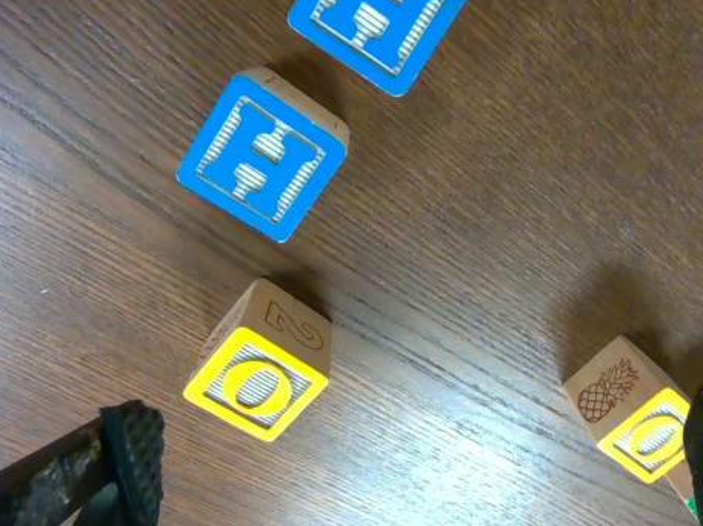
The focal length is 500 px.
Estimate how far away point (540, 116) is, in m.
0.15
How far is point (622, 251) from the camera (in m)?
0.17
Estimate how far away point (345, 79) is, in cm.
13.9
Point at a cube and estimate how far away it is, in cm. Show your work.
Location: (259, 380)
Endpoints: (229, 421), (303, 305)
Size in the image = sqrt((303 - 229)**2 + (421 - 305)**2) = 138 px
Real size ~ 4.0 cm
Distance = focal length * real size / size in the image = 500 * 4.0 / 138 = 14.5 cm
